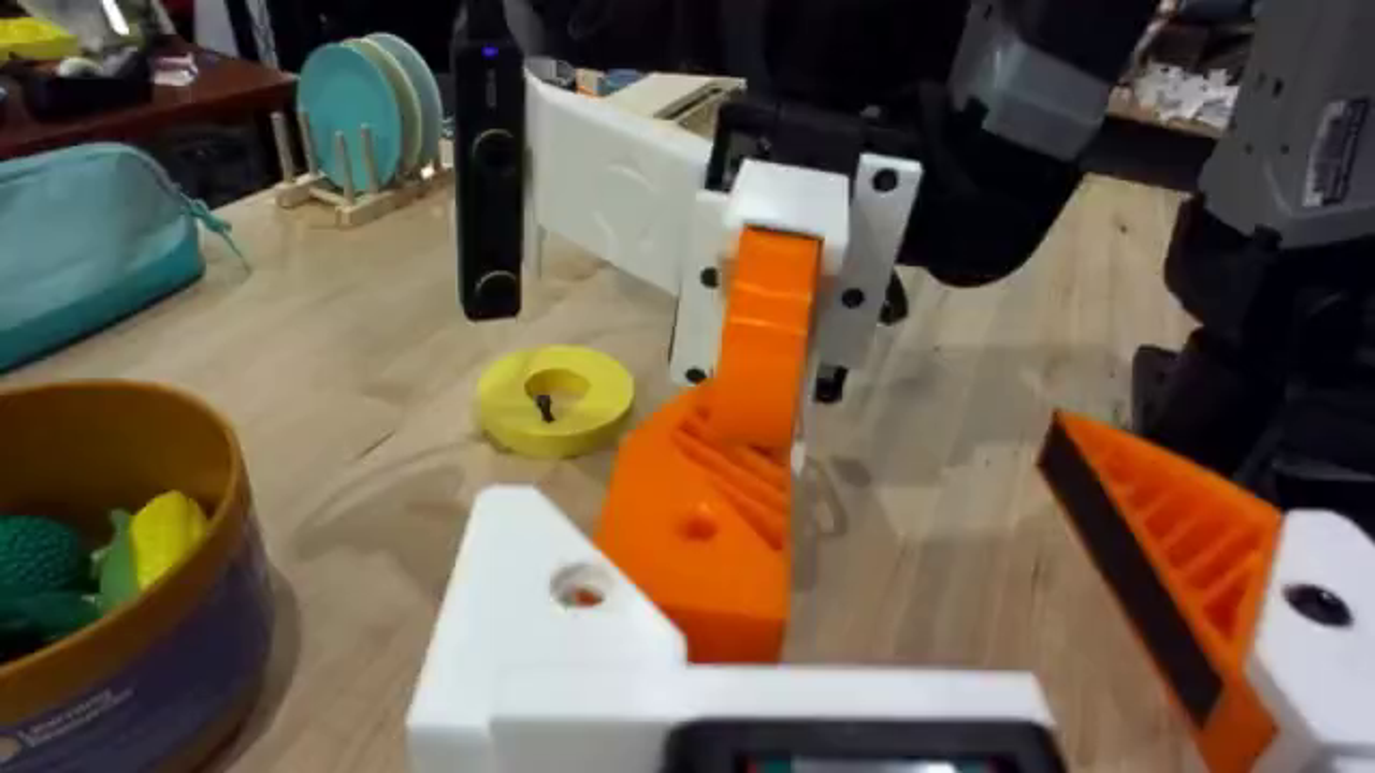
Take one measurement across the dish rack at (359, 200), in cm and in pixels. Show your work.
Actual size ≈ 8.2 cm
Edge pixels: (343, 227), (367, 126)
Size in pixels = sqrt((367 - 343)^2 + (227 - 126)^2) = 104 px
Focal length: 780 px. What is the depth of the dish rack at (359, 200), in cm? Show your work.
Distance from the camera = focal length * actual size / size in pixels = 780 * 8.2 / 104 = 61.5 cm
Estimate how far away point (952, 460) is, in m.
0.440
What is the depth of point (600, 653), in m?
0.116
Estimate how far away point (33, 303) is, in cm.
45.5
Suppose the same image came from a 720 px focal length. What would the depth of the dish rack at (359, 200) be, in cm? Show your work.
Distance from the camera = focal length * actual size / size in pixels = 720 * 8.2 / 104 = 56.8 cm
